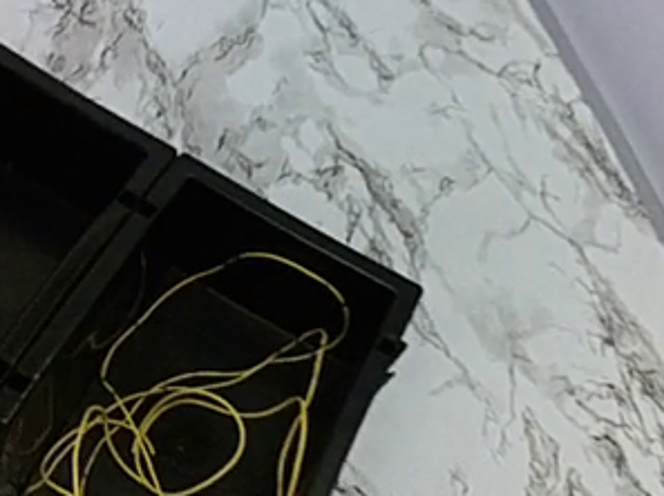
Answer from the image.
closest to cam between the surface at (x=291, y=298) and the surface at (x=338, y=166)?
The surface at (x=291, y=298) and the surface at (x=338, y=166) differ in depth, and the closer of them is the surface at (x=291, y=298).
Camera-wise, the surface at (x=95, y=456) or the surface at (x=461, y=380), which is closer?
Checking the surface at (x=95, y=456) against the surface at (x=461, y=380), the one with less depth is the surface at (x=95, y=456).
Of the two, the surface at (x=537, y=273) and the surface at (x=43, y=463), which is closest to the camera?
Of the surface at (x=43, y=463) and the surface at (x=537, y=273), the one nearer the lens is the surface at (x=43, y=463).
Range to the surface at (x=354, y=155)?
The surface at (x=354, y=155) is at a depth of 45.9 centimetres.
